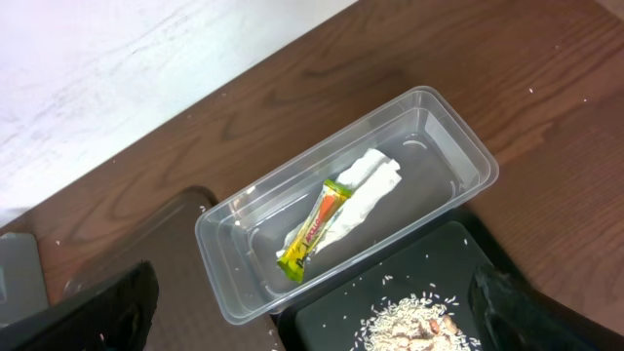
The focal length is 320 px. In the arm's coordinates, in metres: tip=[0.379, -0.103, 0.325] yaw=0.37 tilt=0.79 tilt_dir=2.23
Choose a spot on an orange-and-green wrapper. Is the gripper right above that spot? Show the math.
Orange-and-green wrapper: at (334, 195)
Where the gripper would land: (381, 282)
Offset right in the picture: about -0.053 m
Offset up in the picture: about 0.110 m
Picture right, in the arm's axes = (cos(yaw), sin(yaw)) = (cos(0.37), sin(0.37)) = (0.932, 0.362)
Picture up, in the arm's axes = (-sin(yaw), cos(yaw)) = (-0.362, 0.932)
Move = offset right * picture right + offset up * picture up = -0.053 * (0.932, 0.362) + 0.110 * (-0.362, 0.932) = (-0.089, 0.083) m
Goal = tip + move = (0.379, -0.103) + (-0.089, 0.083) = (0.290, -0.020) m
Length of the move = sqrt((-0.089)^2 + 0.083^2) = 0.122 m
Lined up (within 0.02 m)? 0.122 >= 0.02, so no
